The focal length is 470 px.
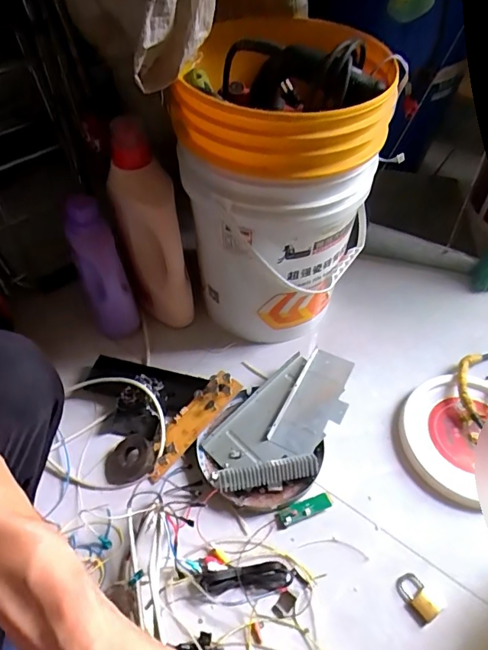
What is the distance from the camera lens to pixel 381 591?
0.642 m

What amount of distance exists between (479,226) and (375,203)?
0.264 metres

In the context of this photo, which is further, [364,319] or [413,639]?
[364,319]

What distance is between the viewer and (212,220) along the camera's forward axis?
0.711 metres

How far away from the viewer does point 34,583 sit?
0.821 feet

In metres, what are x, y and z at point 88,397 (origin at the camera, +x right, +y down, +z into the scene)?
(-0.271, 0.126, 0.816)

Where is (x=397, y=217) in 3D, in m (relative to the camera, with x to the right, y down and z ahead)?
(0.414, -0.290, 1.263)

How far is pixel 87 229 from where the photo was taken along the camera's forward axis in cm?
74.0

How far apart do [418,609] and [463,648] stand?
6.4 centimetres

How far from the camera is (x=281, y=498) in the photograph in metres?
0.720

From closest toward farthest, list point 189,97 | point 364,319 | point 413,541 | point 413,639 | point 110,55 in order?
1. point 189,97
2. point 413,639
3. point 413,541
4. point 110,55
5. point 364,319

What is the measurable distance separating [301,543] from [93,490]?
1.095ft

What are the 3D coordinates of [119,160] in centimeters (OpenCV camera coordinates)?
(-20.6, -27.2, 77.6)

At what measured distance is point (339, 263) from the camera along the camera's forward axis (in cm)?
80.1

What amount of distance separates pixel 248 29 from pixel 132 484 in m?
0.692

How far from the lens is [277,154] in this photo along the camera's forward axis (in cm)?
56.5

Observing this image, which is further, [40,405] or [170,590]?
[170,590]

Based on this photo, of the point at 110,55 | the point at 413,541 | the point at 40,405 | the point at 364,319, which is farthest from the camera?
the point at 364,319

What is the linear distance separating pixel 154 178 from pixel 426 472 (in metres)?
0.645

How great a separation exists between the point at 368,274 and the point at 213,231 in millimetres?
420

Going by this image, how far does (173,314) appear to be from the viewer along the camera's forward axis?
89.7 centimetres

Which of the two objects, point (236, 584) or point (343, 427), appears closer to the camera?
point (236, 584)

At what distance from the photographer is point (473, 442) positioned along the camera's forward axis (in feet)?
2.560
